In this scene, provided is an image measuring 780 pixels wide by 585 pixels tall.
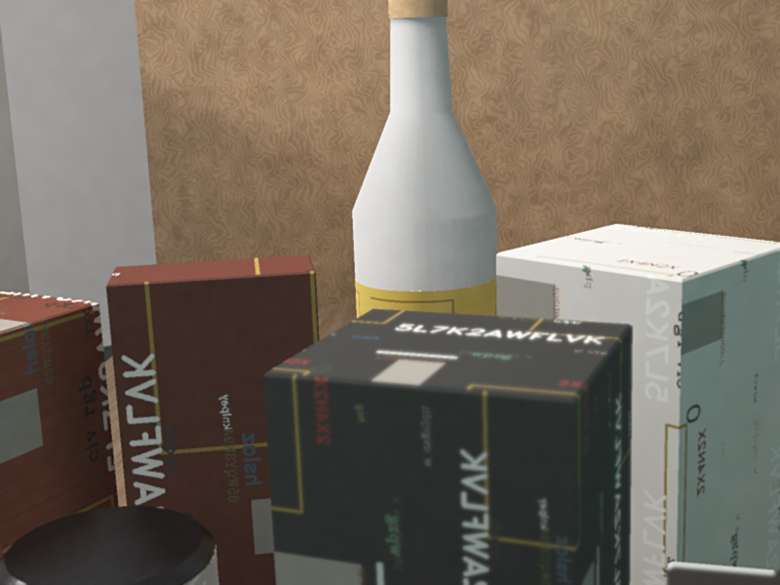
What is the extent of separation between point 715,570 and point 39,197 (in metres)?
3.195

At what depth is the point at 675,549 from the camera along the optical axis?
15.37 inches

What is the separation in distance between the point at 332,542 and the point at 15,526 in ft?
0.825

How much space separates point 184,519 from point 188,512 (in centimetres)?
8.7

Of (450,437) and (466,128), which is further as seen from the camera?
(466,128)

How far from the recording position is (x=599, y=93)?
1.131m

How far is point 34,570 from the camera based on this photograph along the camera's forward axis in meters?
0.376

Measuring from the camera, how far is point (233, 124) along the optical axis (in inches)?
46.18

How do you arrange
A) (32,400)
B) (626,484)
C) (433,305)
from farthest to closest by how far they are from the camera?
(433,305), (32,400), (626,484)

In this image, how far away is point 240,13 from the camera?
1.147 m

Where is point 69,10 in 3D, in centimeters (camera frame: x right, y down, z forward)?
(-88.5, -78.0, 317.7)

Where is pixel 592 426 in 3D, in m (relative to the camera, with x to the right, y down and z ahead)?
(0.046, 0.030, 0.259)

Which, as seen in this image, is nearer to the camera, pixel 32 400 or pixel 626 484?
pixel 626 484

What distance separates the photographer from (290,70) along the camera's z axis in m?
1.155

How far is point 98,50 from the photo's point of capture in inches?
127.74

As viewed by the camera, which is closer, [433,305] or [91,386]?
[91,386]

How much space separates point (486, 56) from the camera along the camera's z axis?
1.134 meters

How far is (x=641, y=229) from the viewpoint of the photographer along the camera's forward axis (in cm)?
46.0

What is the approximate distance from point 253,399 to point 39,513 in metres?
0.102

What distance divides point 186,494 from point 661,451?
0.694 feet

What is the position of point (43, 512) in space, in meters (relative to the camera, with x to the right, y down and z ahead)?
(-0.147, 0.093, 0.489)

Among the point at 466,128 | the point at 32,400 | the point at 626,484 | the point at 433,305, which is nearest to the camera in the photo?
the point at 626,484

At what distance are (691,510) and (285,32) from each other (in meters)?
0.850
